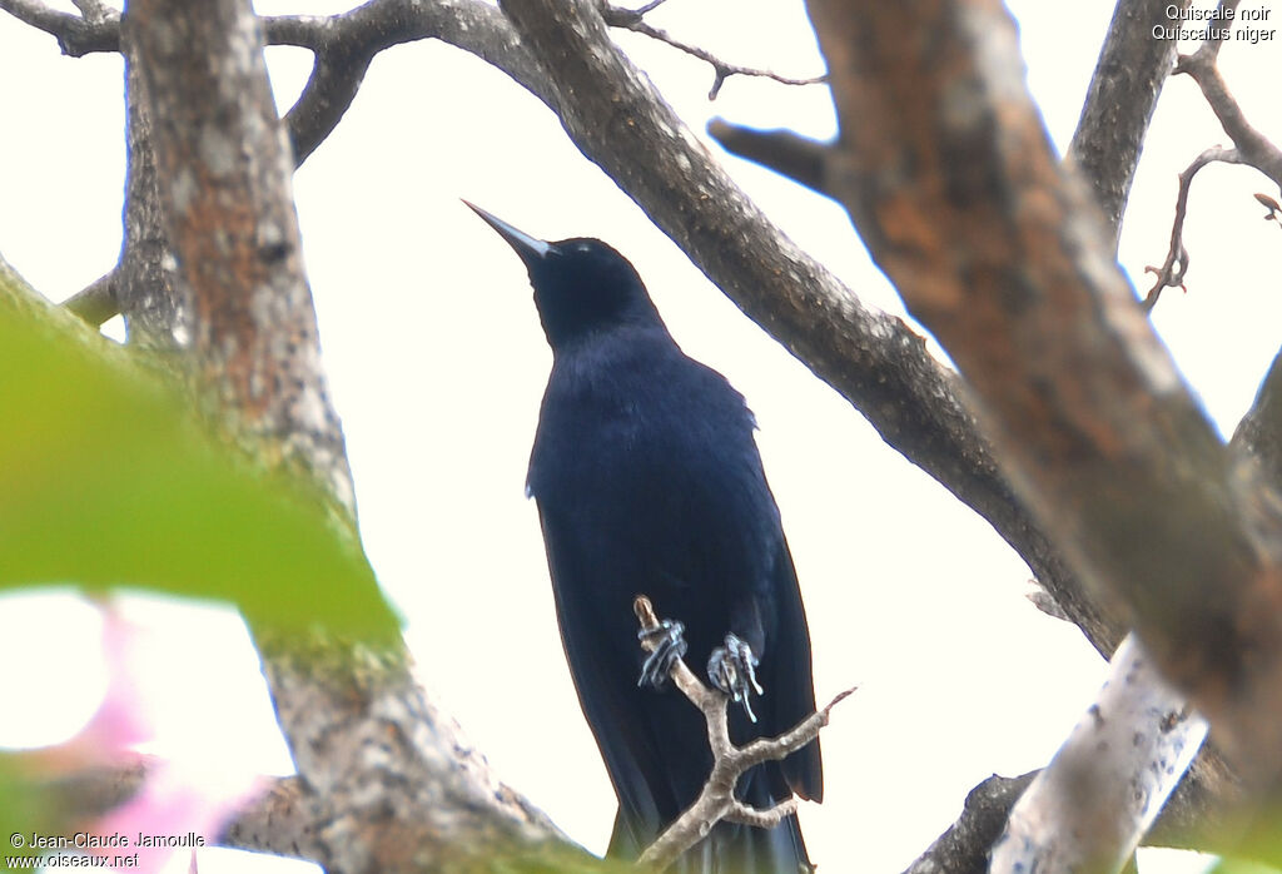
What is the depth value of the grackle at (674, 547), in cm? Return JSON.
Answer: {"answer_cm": 61.6}
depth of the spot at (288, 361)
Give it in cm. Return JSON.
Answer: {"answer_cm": 32.2}
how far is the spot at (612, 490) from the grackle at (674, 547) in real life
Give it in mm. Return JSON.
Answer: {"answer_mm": 27}
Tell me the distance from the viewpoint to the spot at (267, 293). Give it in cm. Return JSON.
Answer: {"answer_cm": 32.2}
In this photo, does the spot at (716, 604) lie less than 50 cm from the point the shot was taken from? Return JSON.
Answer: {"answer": false}
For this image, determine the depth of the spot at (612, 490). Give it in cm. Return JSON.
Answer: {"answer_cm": 61.6}
